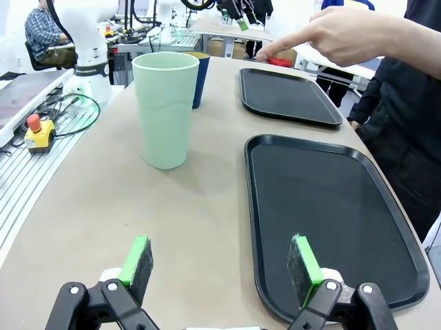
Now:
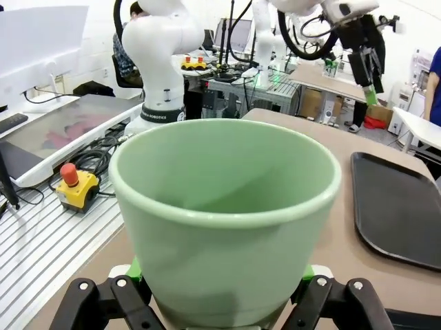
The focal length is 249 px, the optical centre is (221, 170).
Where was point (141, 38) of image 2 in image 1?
[75, 12]
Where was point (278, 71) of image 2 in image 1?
[179, 27]
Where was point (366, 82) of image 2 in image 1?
[237, 16]
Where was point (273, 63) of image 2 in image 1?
[174, 21]
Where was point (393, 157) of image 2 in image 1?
[277, 70]
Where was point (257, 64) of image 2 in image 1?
[160, 23]
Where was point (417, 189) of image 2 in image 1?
[296, 86]
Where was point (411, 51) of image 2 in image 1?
out of view
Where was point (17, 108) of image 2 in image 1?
out of view
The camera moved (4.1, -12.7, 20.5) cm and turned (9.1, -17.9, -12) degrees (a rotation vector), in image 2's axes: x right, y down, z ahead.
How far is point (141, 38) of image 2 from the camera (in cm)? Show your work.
In image 1: (75, 12)
Lens distortion: too large to triangulate
Depth by eye ≈ 48.4 cm
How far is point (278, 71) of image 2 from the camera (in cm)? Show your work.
In image 1: (179, 27)
Lens distortion: too large to triangulate
Depth by eye ≈ 223.0 cm
